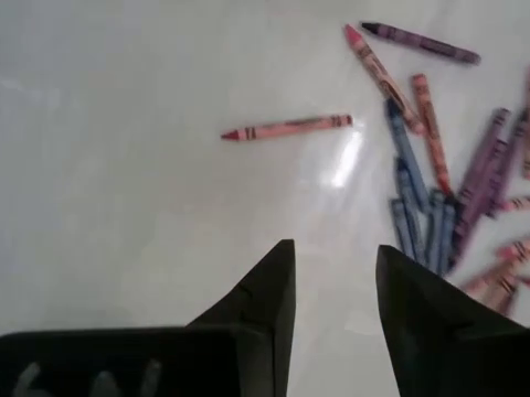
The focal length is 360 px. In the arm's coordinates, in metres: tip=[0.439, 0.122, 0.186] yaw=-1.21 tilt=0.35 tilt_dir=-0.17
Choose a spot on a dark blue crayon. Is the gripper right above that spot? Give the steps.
Dark blue crayon: at (402, 176)
Going straight down, the gripper lands at: (279, 213)
Error right in the image ≈ 0.094 m
Error up in the image ≈ 0.028 m
Image right, in the arm's axes = (cos(yaw), sin(yaw)) = (cos(-1.21), sin(-1.21)) = (0.353, -0.936)
Image up, in the arm's axes = (-sin(yaw), cos(yaw)) = (0.936, 0.353)
Move = error right * image right + error up * image up = 0.094 * (0.353, -0.936) + 0.028 * (0.936, 0.353) = (0.059, -0.078) m
Goal = tip + move = (0.439, 0.122) + (0.059, -0.078) = (0.498, 0.044) m
Distance to move = sqrt(0.059^2 + (-0.078)^2) = 0.098 m
Lined up (within 0.02 m)? 0.098 >= 0.02, so no
